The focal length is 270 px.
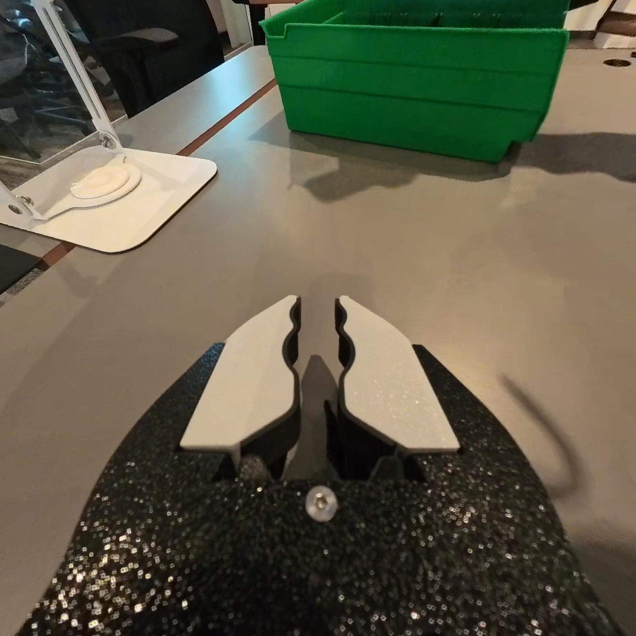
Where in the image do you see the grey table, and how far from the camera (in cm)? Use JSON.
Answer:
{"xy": [430, 261], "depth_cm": 21.9}

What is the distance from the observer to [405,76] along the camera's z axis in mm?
259

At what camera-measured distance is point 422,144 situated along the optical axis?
1.000 ft

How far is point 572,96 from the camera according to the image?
366 mm

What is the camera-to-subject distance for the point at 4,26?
5.913 ft

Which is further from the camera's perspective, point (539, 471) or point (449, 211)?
point (449, 211)

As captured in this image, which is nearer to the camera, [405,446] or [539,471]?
[405,446]

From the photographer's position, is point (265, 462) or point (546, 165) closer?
point (265, 462)

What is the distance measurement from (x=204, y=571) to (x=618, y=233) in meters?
0.34

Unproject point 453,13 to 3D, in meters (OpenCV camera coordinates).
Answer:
(0.175, -0.394, 0.345)

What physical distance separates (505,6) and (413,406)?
511 mm

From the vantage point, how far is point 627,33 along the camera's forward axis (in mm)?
466

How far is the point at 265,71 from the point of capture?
521 mm

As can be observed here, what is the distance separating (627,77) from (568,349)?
0.52 m

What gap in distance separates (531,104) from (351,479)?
0.34 m

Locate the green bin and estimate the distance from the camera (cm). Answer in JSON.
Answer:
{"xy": [413, 86], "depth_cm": 26.3}

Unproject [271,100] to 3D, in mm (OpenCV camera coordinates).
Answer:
(-75, -354, 435)

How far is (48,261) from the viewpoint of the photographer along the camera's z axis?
0.25m

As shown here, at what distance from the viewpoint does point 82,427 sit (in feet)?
0.53
